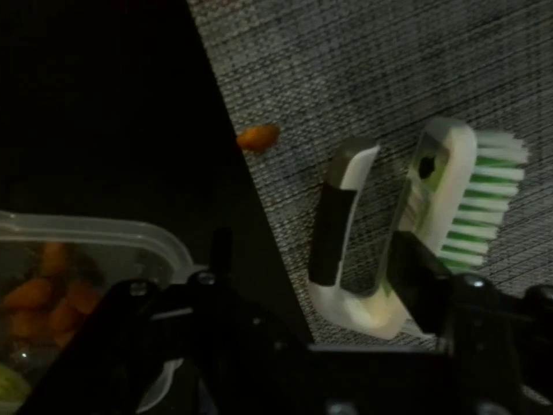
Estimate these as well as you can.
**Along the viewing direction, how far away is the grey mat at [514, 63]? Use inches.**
7.1 inches.

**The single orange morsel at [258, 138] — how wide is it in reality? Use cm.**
1.2 centimeters.

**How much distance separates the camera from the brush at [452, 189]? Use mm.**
159 millimeters.

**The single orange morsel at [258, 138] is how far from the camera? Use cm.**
17.4 centimeters.

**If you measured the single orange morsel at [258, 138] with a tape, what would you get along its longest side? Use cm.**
1.8 centimeters.

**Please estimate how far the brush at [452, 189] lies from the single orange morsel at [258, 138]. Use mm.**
76 millimeters.

